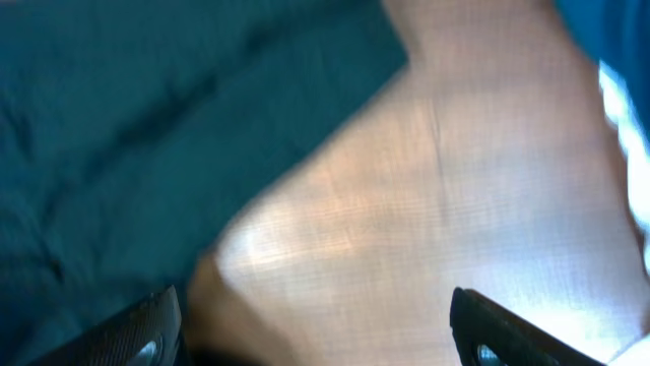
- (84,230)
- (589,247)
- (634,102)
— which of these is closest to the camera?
(634,102)

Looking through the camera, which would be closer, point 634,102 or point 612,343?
point 634,102

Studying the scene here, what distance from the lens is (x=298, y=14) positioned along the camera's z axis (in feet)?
0.80

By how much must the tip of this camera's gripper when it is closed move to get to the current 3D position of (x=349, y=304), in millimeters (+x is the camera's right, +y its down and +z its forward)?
(22, 61, 162)

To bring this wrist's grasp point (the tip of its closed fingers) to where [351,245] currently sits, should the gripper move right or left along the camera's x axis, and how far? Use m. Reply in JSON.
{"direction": "right", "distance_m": 0.023}

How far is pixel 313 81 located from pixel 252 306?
182 mm

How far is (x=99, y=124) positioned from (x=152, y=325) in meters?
0.24

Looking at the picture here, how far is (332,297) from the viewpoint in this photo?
0.26 metres

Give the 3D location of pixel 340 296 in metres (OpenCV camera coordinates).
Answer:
(0.015, 0.089, 0.257)

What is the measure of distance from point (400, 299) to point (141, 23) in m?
0.29

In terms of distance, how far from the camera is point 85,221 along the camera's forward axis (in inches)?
10.43

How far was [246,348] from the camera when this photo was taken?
0.27 metres

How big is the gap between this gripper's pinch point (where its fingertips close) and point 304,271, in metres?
0.17

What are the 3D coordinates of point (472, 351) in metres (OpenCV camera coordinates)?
(0.039, 0.043, 0.083)

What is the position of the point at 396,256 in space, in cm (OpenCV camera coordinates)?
(5.7, 5.7, 25.2)

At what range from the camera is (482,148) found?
24.3 centimetres

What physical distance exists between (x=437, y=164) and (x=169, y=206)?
0.21 metres

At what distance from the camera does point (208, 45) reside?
0.25m

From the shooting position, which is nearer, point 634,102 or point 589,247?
point 634,102

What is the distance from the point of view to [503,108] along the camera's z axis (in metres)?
0.24

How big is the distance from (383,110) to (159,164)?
0.18 m

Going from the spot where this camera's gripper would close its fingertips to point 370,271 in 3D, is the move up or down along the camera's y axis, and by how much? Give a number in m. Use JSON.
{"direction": "down", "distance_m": 0.034}

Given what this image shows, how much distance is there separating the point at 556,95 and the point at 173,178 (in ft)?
0.96

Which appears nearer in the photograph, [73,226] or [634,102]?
[634,102]

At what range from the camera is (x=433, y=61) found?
0.24m

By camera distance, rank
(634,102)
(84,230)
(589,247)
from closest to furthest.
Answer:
(634,102)
(589,247)
(84,230)

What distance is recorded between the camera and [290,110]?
0.818ft
